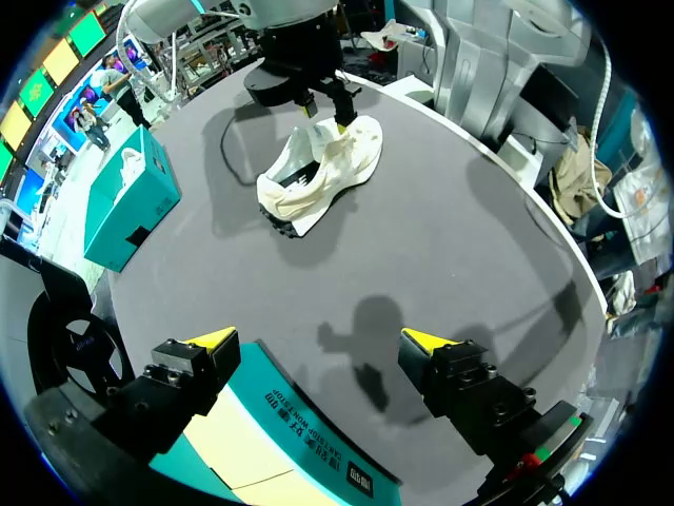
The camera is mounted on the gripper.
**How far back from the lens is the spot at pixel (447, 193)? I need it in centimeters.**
37.2 cm.

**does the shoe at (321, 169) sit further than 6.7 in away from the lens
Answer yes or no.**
Yes.

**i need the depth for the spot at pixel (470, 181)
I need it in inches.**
14.8 in.

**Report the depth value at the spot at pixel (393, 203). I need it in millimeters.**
378 mm.

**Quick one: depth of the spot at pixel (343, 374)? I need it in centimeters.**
29.5 cm.

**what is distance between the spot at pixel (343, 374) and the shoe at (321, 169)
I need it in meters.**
0.307 m.

